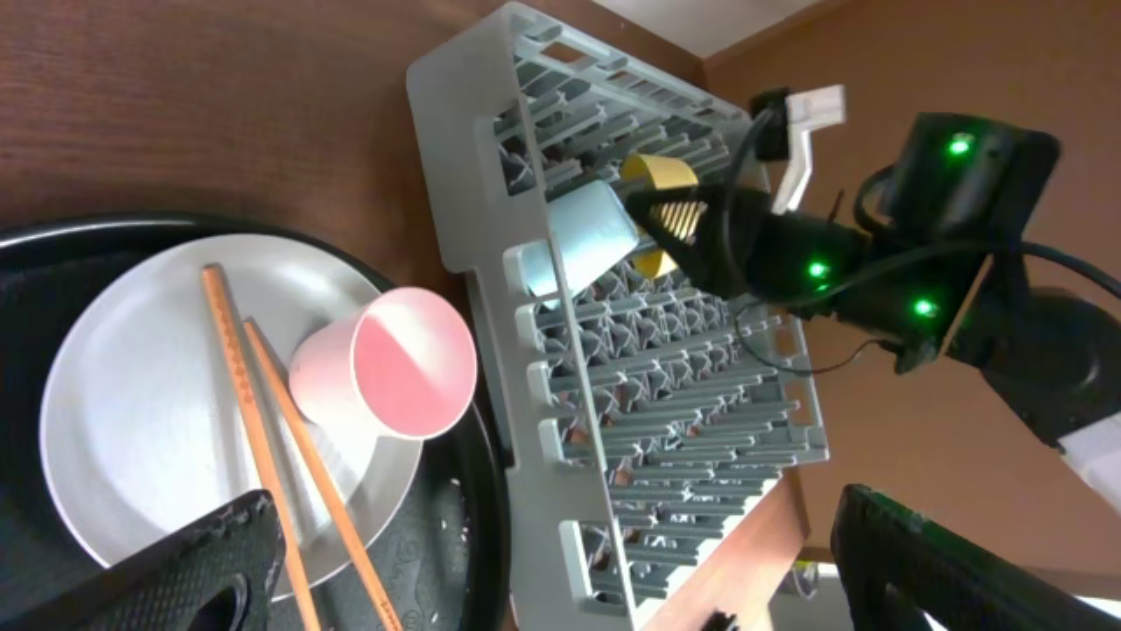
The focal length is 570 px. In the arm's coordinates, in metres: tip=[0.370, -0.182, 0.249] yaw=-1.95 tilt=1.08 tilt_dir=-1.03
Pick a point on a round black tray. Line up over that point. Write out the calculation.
Round black tray: pixel (442, 545)
Where the gripper would land: (137, 505)
Error right in the image ≈ 0.179 m
Error up in the image ≈ -0.023 m
Image right, in the arm's axes = (cos(yaw), sin(yaw)) = (cos(-1.95), sin(-1.95)) = (-0.370, -0.929)
Image up, in the arm's axes = (-sin(yaw), cos(yaw)) = (0.929, -0.370)
Move = error right × image right + error up × image up = 0.179 × (-0.370, -0.929) + (-0.023) × (0.929, -0.370) = (-0.088, -0.158) m
Target = tip + move = (0.370, -0.182) + (-0.088, -0.158) = (0.282, -0.340) m
Length of the move = √((-0.088)² + (-0.158)²) = 0.181 m
Lined up before the move (within 0.02 m)? 0.181 ≥ 0.02, so no
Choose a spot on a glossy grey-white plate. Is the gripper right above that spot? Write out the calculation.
Glossy grey-white plate: pixel (142, 432)
Where the gripper would land: (137, 505)
Error right in the image ≈ -0.004 m
Error up in the image ≈ 0.033 m
Image right, in the arm's axes = (cos(yaw), sin(yaw)) = (cos(-1.95), sin(-1.95)) = (-0.370, -0.929)
Image up, in the arm's axes = (-sin(yaw), cos(yaw)) = (0.929, -0.370)
Move = error right × image right + error up × image up = -0.004 × (-0.370, -0.929) + 0.033 × (0.929, -0.370) = (0.032, -0.008) m
Target = tip + move = (0.370, -0.182) + (0.032, -0.008) = (0.402, -0.190) m
Length of the move = √(0.032² + (-0.008)²) = 0.033 m
Lined up (within 0.02 m)? 0.033 ≥ 0.02, so no
